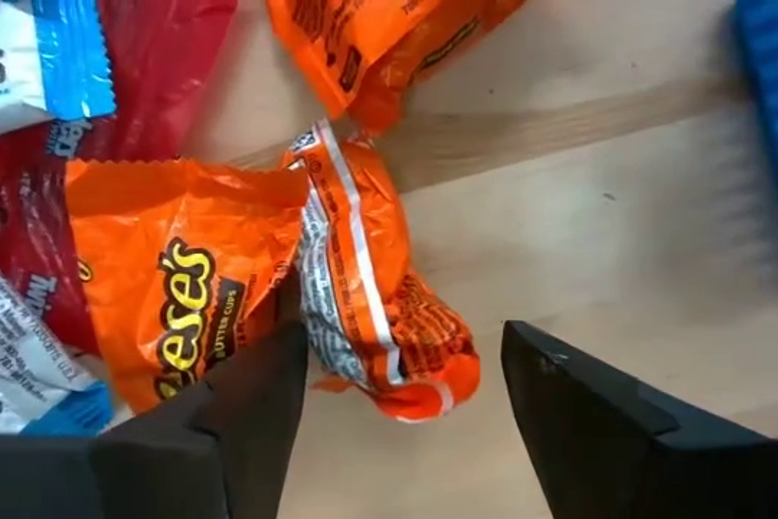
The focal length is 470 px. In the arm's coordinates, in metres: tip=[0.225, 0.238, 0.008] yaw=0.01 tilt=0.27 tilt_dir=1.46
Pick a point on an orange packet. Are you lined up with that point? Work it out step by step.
Orange packet: pixel (365, 281)
Where the gripper would land: (410, 344)
Gap right in the image ~ -0.011 m
Gap up in the image ~ 0.016 m
Image right, in the arm's axes = (cos(yaw), sin(yaw)) = (cos(0.01), sin(0.01)) = (1.000, 0.010)
Image up, in the arm's axes = (-sin(yaw), cos(yaw)) = (-0.010, 1.000)
Move = gap right * image right + gap up * image up = -0.011 * (1.000, 0.010) + 0.016 * (-0.010, 1.000) = (-0.011, 0.016) m
Target = tip + move = (0.225, 0.238) + (-0.011, 0.016) = (0.214, 0.254) m
Length of the move = sqrt((-0.011)**2 + 0.016**2) = 0.019 m
Lined up (within 0.02 m)? 0.019 < 0.02, so yes
